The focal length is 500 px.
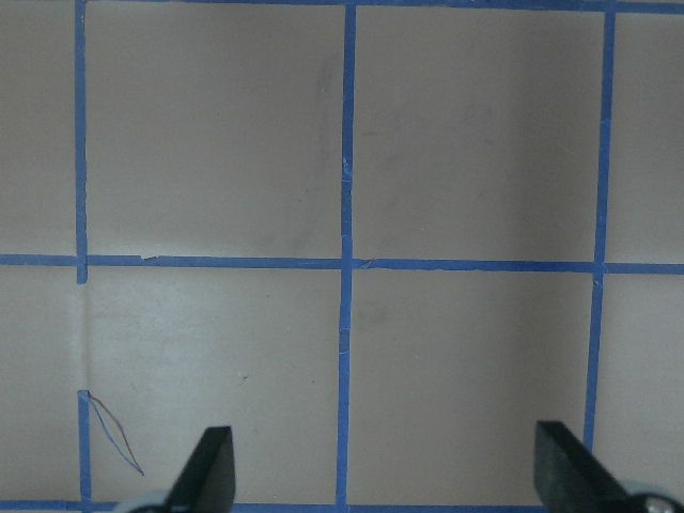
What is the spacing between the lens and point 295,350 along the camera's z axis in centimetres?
47.0

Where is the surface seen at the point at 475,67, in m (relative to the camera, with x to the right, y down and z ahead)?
(0.119, -0.172, 0.453)

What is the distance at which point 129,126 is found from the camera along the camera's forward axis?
454 millimetres

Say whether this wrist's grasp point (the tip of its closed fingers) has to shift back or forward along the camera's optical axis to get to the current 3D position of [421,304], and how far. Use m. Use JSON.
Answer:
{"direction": "forward", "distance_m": 0.308}

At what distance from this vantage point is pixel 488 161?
46.0 cm

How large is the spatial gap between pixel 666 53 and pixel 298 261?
389mm

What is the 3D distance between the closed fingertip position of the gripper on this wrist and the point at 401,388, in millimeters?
324

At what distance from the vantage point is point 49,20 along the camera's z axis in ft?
1.465

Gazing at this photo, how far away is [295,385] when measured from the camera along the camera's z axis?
47.3 cm

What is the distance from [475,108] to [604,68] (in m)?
0.124

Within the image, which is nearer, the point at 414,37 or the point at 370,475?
the point at 414,37

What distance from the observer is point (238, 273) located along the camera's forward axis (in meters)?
0.465

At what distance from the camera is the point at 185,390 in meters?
0.472

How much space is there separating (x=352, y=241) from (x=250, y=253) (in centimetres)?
9.5

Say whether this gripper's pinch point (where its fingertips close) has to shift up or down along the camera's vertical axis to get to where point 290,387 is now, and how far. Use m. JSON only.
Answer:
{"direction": "down", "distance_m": 0.067}

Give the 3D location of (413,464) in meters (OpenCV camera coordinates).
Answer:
(0.066, 0.200, 0.479)

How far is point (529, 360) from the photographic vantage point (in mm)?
474

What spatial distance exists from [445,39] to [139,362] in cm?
41.3

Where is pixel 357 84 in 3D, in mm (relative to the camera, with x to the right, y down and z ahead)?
(12, -156, 453)

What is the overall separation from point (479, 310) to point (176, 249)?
28.9cm

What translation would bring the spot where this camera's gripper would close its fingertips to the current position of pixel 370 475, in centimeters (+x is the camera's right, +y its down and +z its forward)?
(1.3, 15.3, 32.0)

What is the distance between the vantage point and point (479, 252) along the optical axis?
1.528ft

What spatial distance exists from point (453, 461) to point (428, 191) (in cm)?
26.0
